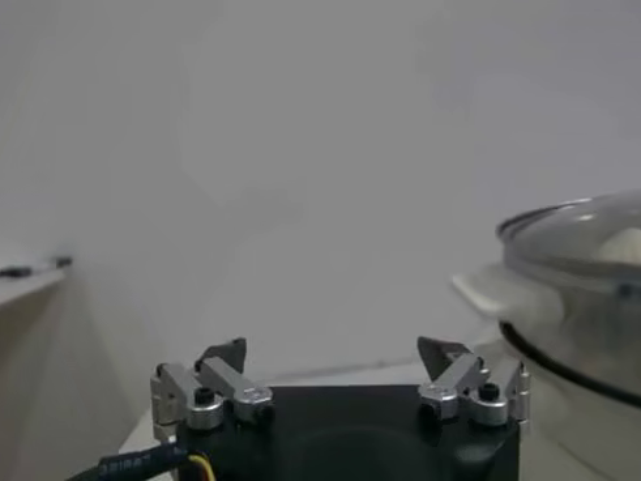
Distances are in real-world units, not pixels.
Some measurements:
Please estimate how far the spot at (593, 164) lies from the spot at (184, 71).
0.552 meters
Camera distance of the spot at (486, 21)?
0.549 meters
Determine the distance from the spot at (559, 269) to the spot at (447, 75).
0.394 meters
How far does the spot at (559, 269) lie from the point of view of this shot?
0.239 meters
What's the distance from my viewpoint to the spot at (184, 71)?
0.556 meters
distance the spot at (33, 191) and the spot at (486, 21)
0.642 meters
